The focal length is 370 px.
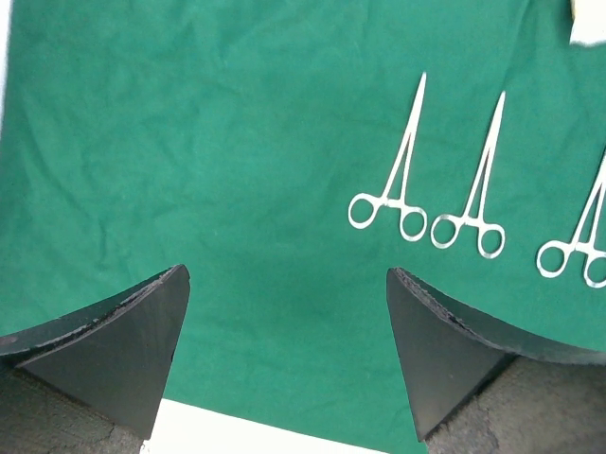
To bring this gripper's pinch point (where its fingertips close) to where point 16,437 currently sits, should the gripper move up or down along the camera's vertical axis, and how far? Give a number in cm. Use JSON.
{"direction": "down", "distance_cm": 1.9}

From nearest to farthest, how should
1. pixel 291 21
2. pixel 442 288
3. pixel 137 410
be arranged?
1. pixel 137 410
2. pixel 291 21
3. pixel 442 288

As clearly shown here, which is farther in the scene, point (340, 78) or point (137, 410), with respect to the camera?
point (340, 78)

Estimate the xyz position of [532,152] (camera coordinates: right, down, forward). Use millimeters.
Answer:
(202, -68, 321)

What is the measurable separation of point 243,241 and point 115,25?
0.21 m

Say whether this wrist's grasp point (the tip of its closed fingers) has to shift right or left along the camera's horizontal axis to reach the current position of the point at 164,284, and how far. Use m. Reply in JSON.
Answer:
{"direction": "left", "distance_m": 0.040}

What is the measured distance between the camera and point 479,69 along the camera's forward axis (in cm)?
31.3

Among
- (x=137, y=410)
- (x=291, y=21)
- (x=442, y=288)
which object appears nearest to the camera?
(x=137, y=410)

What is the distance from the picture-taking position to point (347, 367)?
343 mm

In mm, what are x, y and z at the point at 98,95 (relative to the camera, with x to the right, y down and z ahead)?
(-175, -117, 318)

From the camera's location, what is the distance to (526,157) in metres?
0.32

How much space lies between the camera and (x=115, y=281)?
0.34 meters

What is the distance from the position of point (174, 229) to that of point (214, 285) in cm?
6.1

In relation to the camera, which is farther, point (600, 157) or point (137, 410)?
point (600, 157)

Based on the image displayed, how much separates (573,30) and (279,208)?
27.3cm

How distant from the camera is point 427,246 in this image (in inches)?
13.01

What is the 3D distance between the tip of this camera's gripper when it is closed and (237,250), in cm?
19.0

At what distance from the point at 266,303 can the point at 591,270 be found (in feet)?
0.96

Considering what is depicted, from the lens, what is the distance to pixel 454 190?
0.33 m

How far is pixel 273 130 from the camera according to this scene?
0.32m

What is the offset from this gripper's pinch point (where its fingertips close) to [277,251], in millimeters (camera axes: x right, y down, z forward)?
(-15, 1, 182)

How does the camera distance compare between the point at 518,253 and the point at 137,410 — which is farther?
the point at 518,253

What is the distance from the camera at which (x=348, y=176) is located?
0.32m

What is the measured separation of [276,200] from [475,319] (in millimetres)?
249

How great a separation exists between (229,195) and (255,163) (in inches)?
1.41

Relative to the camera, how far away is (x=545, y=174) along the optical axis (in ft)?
1.06

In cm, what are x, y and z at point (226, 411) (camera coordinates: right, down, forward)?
(-7.0, 17.1, 34.9)
